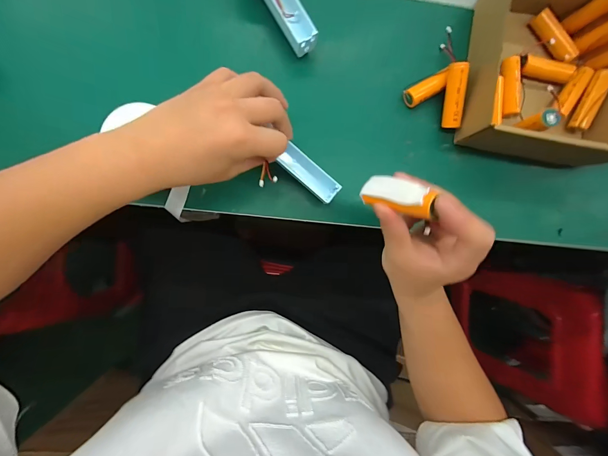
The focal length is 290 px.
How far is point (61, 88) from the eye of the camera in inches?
18.09

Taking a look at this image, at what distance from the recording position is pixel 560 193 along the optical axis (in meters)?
0.404

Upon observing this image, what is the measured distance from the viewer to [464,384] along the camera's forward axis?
1.082 ft

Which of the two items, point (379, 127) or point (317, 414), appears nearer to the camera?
point (317, 414)

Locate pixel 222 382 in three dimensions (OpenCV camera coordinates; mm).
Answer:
(-89, 168, 315)

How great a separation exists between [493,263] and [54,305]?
1207mm

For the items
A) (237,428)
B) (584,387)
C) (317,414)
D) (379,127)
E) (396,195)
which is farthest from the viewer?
(584,387)

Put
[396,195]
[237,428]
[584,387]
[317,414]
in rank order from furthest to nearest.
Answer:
[584,387]
[317,414]
[237,428]
[396,195]

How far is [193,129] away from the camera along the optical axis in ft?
0.766

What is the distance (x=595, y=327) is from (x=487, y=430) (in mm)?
535

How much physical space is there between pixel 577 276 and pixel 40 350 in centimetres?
127.2

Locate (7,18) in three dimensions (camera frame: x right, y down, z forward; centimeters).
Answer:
(-38.9, -27.4, 37.8)

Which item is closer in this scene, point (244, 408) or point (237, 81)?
point (237, 81)

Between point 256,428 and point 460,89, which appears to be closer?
point 256,428

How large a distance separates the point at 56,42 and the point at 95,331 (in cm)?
73.9

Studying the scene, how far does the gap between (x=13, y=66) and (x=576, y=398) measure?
3.978 feet

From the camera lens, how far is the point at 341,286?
531 millimetres

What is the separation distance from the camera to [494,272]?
0.879 metres

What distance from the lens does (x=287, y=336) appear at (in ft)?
1.387

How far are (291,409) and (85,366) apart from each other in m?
0.801

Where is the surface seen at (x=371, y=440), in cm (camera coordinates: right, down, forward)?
(6.7, 20.8, 28.3)

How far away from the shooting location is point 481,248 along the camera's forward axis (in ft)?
0.728

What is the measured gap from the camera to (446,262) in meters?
0.250
